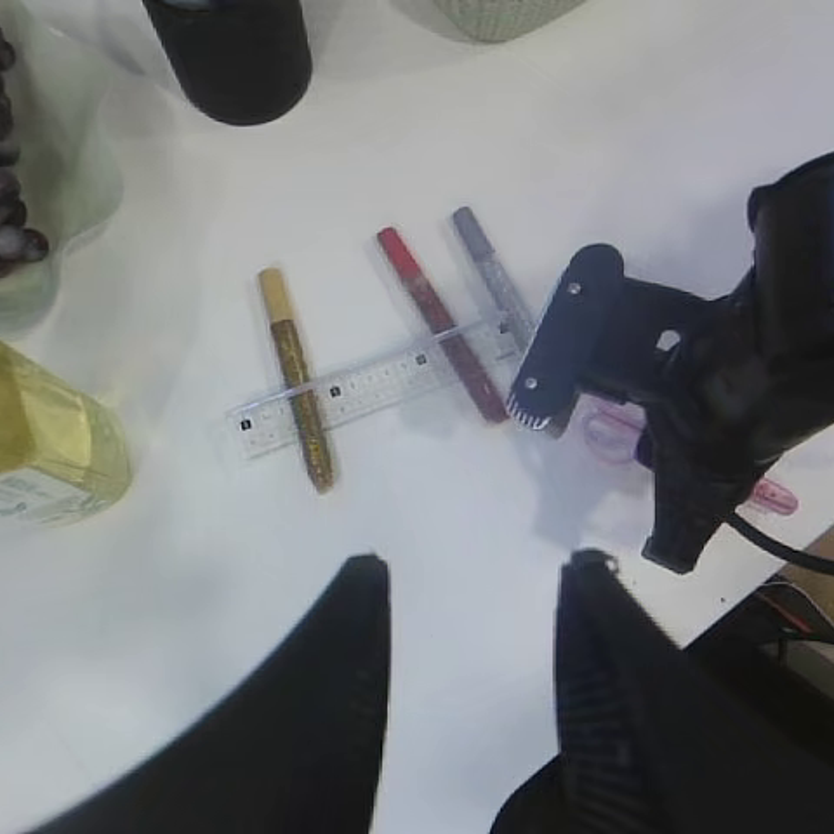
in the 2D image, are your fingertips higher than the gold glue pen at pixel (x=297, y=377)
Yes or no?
no

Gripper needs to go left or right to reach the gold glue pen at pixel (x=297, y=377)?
left

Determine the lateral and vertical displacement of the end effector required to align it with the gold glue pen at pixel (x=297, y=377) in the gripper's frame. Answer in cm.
left by 9.3, down by 9.0

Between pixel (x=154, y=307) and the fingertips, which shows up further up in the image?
pixel (x=154, y=307)

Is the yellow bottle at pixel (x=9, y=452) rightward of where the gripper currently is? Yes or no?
no

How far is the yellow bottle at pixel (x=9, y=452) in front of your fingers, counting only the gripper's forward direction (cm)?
19.9

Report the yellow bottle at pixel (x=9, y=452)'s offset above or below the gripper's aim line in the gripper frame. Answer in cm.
down by 6.9

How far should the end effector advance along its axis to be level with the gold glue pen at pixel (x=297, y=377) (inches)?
13.3

